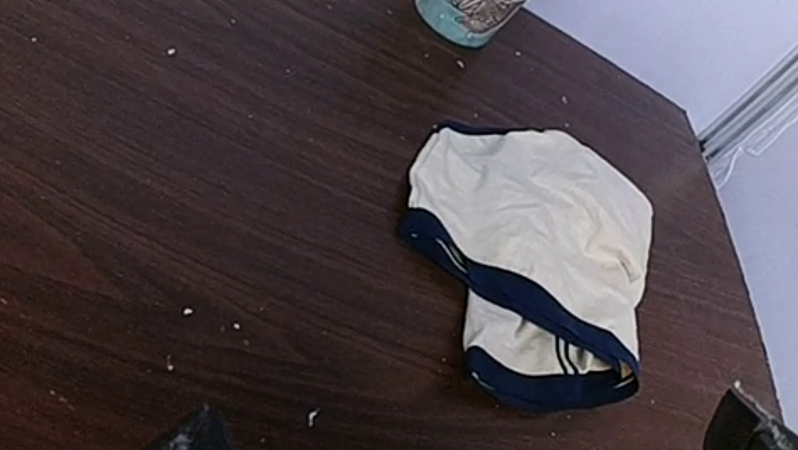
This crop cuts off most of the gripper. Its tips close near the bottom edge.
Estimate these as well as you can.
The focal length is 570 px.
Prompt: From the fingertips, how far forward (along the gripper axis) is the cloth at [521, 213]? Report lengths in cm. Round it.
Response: 23 cm.

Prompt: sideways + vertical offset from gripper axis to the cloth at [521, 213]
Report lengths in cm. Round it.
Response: You'd move 3 cm to the right and 9 cm down.

